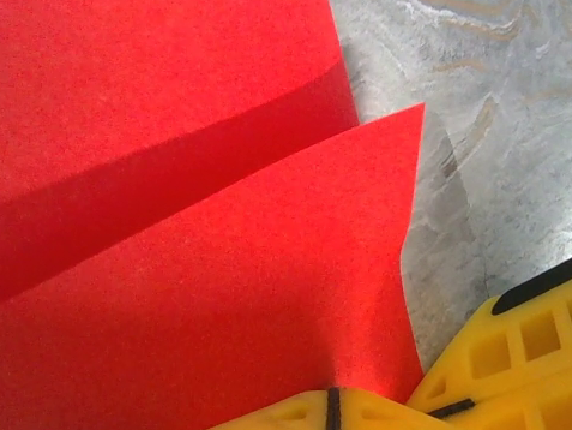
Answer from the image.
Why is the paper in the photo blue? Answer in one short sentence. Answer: The paper is red, not blue.
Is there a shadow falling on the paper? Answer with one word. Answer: Yes
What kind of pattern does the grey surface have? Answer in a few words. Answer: Marbled, with streaks and veins
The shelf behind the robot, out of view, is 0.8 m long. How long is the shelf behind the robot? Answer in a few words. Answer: 0.8 m
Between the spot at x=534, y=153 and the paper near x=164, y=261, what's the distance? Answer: 10.5 centimeters
